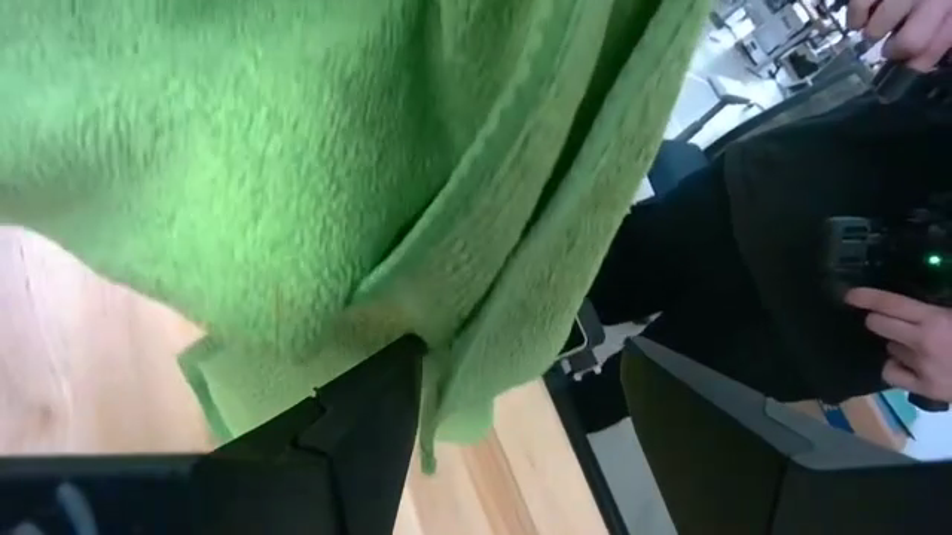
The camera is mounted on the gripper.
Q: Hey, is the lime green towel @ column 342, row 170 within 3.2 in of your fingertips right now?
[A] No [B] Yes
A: [B]
